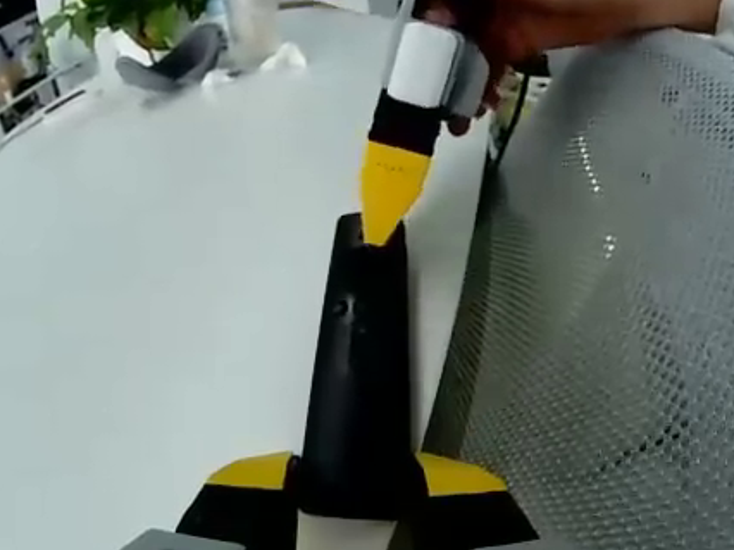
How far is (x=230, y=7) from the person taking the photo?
0.409 meters

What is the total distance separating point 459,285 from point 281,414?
0.341 feet

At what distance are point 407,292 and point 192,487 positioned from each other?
132 mm

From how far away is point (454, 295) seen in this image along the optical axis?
6.85 inches

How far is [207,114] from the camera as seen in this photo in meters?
0.355

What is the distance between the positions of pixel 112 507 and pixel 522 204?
0.857ft

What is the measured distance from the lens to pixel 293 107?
34.6cm

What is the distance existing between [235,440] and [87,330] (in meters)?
0.118

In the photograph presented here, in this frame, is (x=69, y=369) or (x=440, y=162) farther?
(x=440, y=162)

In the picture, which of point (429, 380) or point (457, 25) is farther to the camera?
point (429, 380)

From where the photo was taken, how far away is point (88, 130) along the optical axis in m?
0.393

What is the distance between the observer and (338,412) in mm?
122

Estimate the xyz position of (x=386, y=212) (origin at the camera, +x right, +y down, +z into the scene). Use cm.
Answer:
(0.8, -2.6, 14.9)

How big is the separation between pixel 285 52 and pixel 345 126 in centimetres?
25.4

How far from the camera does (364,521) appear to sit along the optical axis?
107 millimetres

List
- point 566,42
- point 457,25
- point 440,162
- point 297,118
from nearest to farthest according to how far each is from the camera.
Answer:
point 457,25 → point 566,42 → point 440,162 → point 297,118

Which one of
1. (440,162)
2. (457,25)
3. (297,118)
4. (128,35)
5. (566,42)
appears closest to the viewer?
(457,25)

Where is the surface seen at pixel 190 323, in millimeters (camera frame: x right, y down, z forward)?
(-88, 24, 166)

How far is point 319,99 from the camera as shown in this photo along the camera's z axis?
0.359 meters

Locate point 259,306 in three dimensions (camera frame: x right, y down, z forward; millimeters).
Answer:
(-53, 15, 173)

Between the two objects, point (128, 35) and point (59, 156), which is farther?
point (128, 35)

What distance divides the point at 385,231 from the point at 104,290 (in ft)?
0.567

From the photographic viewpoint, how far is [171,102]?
1.336 feet
